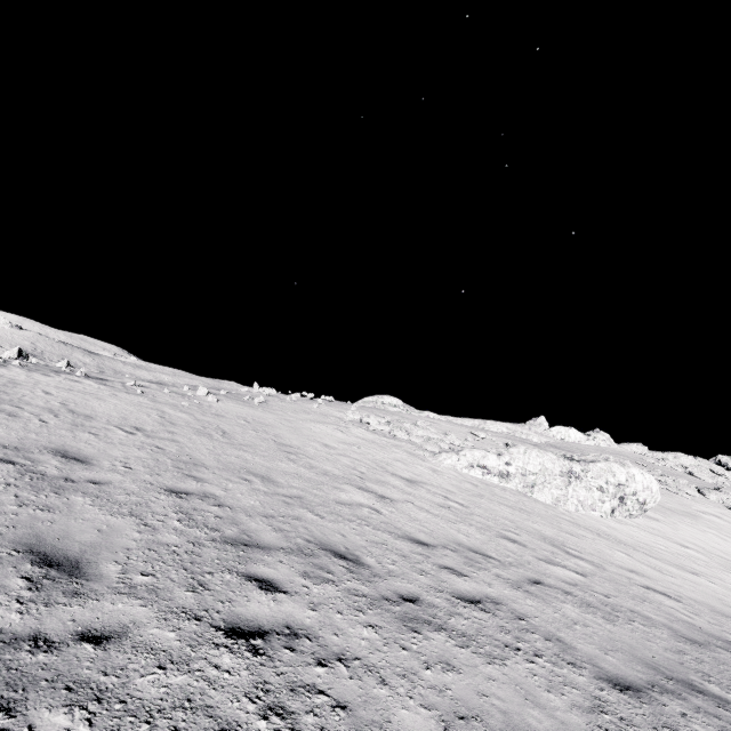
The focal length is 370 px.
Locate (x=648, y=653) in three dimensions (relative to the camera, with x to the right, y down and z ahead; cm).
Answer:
(492, 502, 636)

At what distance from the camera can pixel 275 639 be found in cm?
396

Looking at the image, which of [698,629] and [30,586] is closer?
[30,586]

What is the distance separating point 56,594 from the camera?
12.0 ft

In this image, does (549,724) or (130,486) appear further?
(130,486)

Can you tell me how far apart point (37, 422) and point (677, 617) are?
1630 centimetres

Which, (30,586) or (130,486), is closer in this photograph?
(30,586)

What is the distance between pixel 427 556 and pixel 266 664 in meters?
4.90

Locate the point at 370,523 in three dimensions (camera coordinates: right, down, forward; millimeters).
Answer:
(123, 3787, 8750)

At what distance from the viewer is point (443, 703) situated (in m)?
3.75

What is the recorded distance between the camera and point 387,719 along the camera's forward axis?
3.35 meters

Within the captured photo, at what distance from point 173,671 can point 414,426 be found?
20631 mm

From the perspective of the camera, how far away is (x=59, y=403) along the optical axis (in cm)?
1138

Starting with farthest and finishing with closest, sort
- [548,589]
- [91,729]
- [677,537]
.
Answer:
[677,537], [548,589], [91,729]

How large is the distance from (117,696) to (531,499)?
17104 mm

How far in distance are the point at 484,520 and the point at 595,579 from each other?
3.25 m

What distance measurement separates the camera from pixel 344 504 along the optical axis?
31.7 ft

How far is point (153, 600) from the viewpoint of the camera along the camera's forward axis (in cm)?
400

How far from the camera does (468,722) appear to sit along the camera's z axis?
141 inches

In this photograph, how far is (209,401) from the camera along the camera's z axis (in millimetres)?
18875

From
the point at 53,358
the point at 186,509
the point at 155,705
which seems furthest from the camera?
the point at 53,358

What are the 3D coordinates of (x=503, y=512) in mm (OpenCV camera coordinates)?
(5101, 5440, 13547)

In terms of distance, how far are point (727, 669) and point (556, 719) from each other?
18.1ft
